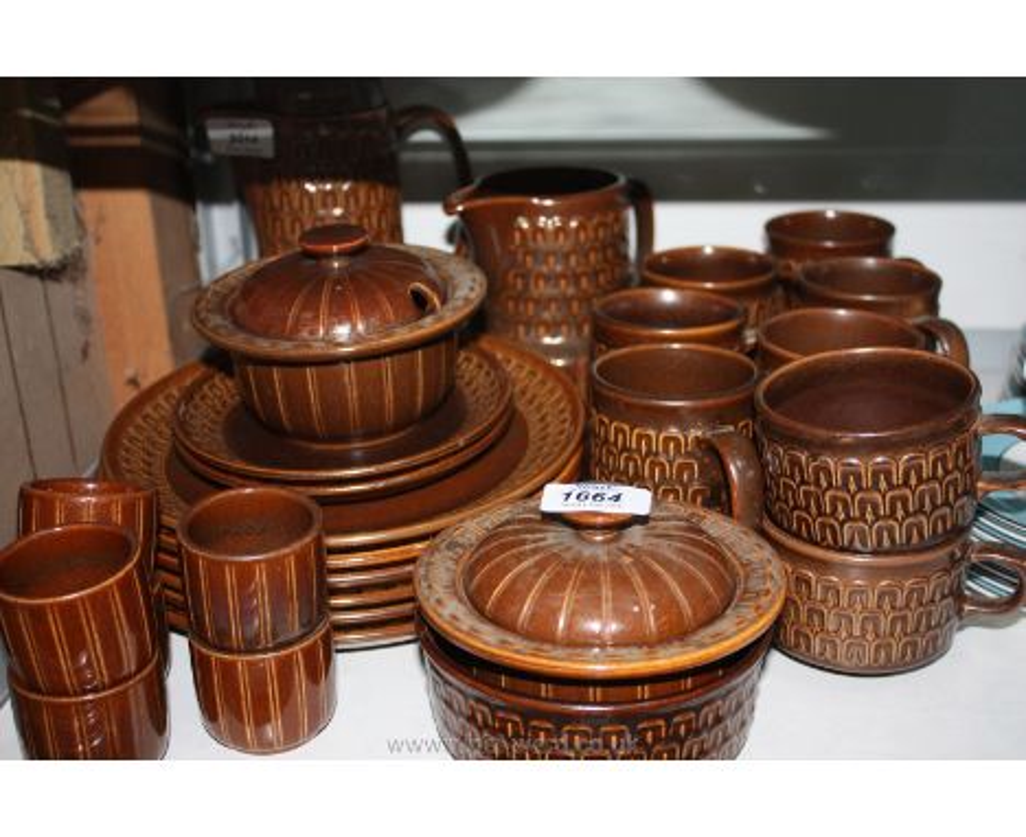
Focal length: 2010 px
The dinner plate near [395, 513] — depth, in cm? 103 cm.
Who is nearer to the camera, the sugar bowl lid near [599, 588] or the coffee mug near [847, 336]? The sugar bowl lid.
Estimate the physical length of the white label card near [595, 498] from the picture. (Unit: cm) 5 cm.
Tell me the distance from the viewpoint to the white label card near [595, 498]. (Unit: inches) 36 in.
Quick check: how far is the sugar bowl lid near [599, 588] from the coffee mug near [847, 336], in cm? 31 cm.
